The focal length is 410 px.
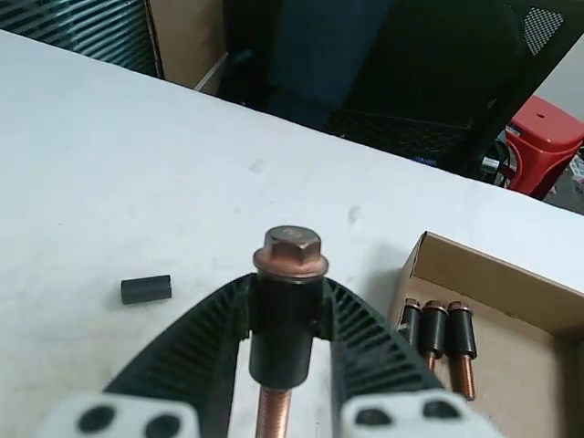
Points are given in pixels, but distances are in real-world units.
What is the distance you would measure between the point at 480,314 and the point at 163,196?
0.292m

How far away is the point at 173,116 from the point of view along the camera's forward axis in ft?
1.538

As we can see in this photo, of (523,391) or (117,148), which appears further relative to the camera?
(117,148)

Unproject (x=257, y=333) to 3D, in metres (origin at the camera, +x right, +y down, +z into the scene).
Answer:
(-0.014, 0.034, 0.123)

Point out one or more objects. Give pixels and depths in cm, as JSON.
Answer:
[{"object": "red stool", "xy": [547, 137], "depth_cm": 119.6}]

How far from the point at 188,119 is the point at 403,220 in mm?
265

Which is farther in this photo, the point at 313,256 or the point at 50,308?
the point at 50,308

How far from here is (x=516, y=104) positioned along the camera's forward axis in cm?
62.8

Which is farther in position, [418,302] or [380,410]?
[418,302]

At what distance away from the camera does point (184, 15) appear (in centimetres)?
121.7

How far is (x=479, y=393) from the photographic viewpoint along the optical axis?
292mm

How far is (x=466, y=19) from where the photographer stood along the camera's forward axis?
0.520 m

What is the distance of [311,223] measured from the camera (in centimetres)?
38.6

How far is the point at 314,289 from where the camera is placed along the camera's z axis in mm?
115

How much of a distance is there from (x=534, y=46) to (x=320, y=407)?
540mm

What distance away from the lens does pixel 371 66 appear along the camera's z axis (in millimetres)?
595

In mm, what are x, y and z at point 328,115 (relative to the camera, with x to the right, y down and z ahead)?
(32, -136, 537)

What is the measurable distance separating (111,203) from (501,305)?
339 millimetres
